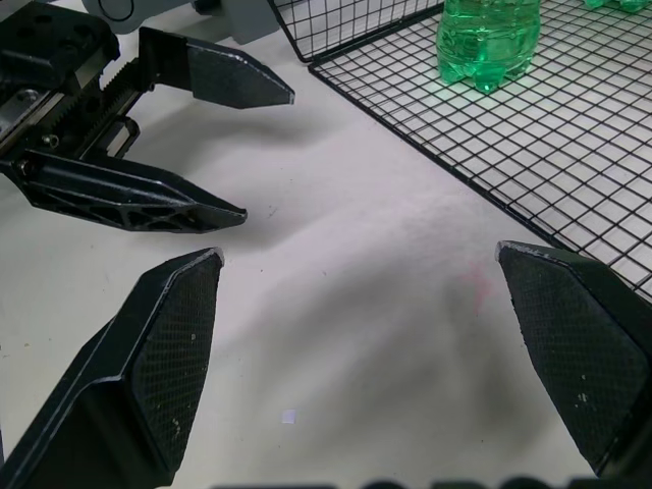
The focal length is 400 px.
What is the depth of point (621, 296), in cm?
6.7
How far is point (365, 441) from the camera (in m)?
0.135
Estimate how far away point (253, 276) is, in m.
0.182
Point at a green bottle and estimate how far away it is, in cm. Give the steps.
Position in the image: (487, 38)
Edge pixels: (437, 46), (535, 46)
Size in pixels = 535 − 437 = 98 px
Actual size ≈ 5.7 cm
Depth = focal length × actual size ÷ size in pixels = 400 × 5.7 ÷ 98 = 23.3 cm
